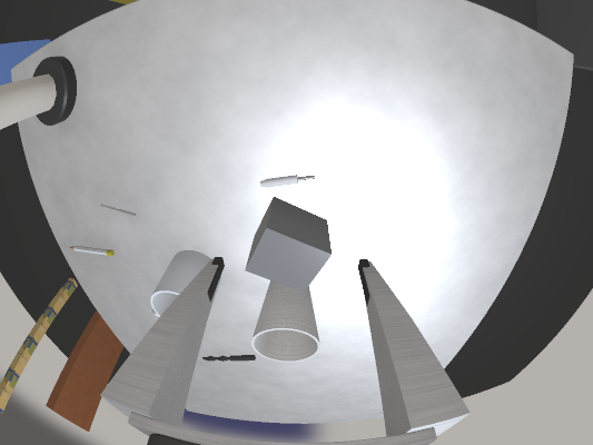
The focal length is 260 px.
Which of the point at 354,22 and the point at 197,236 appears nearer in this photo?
the point at 354,22

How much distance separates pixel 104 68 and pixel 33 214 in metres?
2.44

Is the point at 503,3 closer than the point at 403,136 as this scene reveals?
No

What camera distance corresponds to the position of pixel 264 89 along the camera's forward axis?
0.22m

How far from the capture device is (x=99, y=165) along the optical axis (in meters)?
0.26

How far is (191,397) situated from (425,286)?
30.52 inches

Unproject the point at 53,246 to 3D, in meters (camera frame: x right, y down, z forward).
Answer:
(-2.194, 0.242, 1.623)

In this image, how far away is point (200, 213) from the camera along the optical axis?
293 millimetres

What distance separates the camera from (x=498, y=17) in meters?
0.15

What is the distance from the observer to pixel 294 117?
233mm

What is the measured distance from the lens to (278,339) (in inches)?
12.14

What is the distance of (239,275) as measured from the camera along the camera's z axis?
13.51 inches

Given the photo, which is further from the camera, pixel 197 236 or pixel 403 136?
pixel 197 236

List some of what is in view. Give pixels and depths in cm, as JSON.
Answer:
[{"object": "plug", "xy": [284, 180], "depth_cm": 25.9}, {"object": "pencil", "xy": [94, 250], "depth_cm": 32.7}, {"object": "cup", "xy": [286, 316], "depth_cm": 26.3}, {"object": "block", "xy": [289, 246], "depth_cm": 23.7}, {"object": "mug", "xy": [178, 278], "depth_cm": 27.8}]

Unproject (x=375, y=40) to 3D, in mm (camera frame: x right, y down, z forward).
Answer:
(71, -166, 189)

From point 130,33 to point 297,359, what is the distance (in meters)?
0.41

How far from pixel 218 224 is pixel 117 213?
0.15 meters

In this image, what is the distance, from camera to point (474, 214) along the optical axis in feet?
0.93
